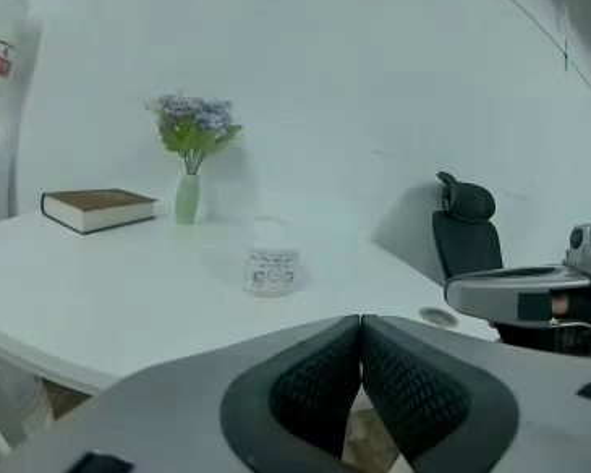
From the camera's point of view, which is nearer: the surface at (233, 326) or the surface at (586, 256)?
The surface at (586, 256)
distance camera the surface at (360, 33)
About 664 mm
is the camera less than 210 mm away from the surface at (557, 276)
Yes
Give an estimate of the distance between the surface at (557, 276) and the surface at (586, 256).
About 37 mm
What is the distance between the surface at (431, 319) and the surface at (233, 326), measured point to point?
About 303 mm
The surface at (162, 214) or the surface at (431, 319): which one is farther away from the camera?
The surface at (162, 214)
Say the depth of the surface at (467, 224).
About 760 mm
